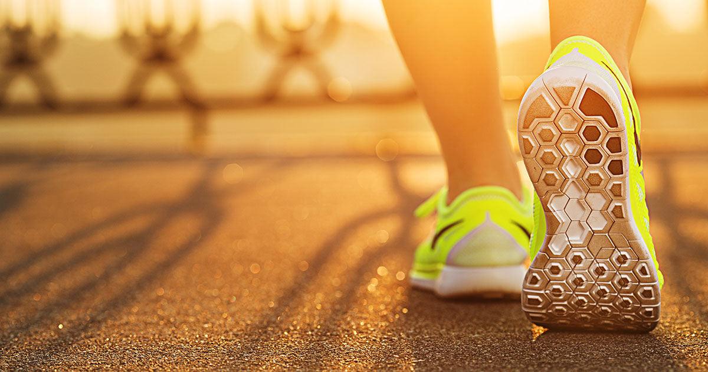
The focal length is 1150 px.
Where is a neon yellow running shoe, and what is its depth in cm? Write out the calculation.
Pixel: (586, 198)
Edges: (573, 36), (599, 327)
Span in the image = √((599 - 573)² + (327 - 36)²) = 292 px
Real span ≈ 20.5 cm
Depth = focal length · real span / span in the image = 1150 · 20.5 / 292 = 80.7 cm
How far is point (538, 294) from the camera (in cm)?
82.3
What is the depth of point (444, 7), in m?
0.960
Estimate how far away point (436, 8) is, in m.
0.959
